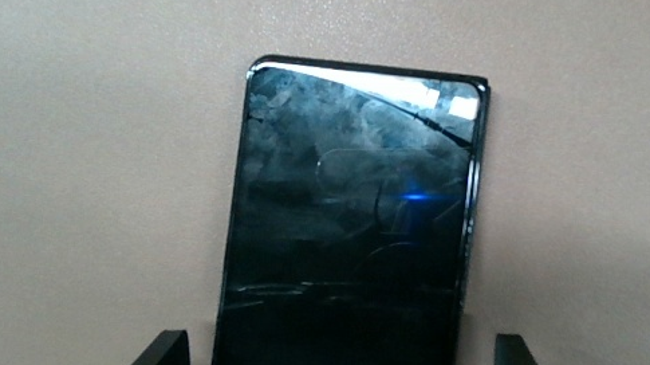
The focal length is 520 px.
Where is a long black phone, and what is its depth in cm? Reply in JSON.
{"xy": [346, 278], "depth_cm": 15.6}
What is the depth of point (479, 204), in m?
0.159
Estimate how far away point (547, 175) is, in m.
0.157
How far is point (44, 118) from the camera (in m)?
0.171
